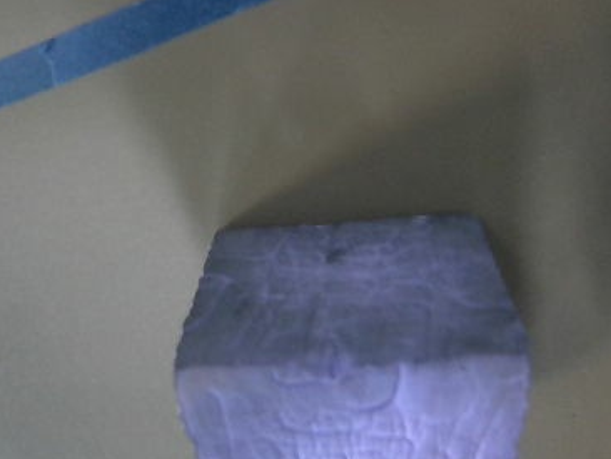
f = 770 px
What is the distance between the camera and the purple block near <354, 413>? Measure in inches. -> 5.3 in
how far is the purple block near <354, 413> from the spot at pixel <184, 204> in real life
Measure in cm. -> 7.1 cm
